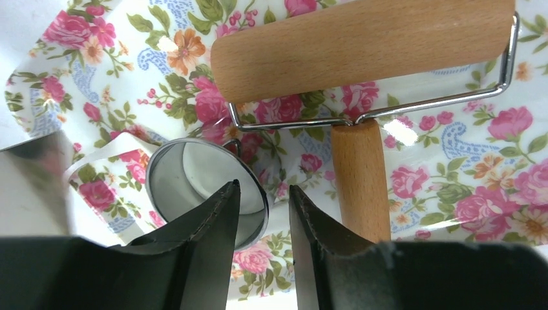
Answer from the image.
Operator: Answer left or right: which side of the hand is the wooden roller at [364, 40] on in the photo?
Robot: right
Operator: On the image's horizontal axis, does the flowered tray at [113, 77] fall left or right of the wooden roller at [364, 40]?
Robot: left
Operator: In terms of distance from the camera, is the flowered tray at [113, 77] closer or farther than the wooden roller at [364, 40]?
Robot: farther
